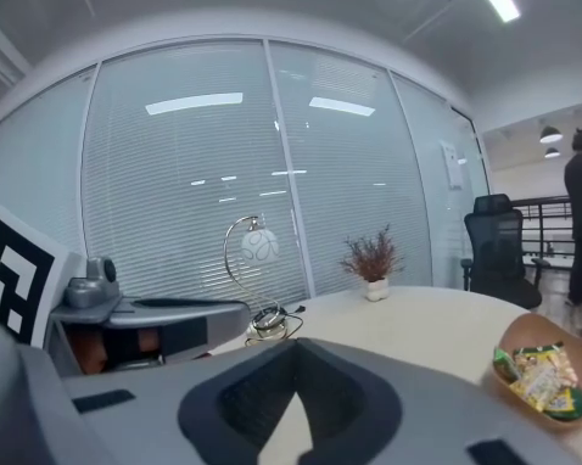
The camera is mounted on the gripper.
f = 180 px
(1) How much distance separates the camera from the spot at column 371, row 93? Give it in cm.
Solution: roughly 114.1 centimeters
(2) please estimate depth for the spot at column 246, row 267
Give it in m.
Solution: roughly 0.845 meters
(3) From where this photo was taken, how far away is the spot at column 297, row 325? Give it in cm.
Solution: roughly 59.5 centimeters
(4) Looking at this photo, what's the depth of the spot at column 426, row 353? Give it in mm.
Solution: roughly 301 millimeters
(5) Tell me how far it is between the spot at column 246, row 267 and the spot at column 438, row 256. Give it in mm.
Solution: roughly 1538 millimeters
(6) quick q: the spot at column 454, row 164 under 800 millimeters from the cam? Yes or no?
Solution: no
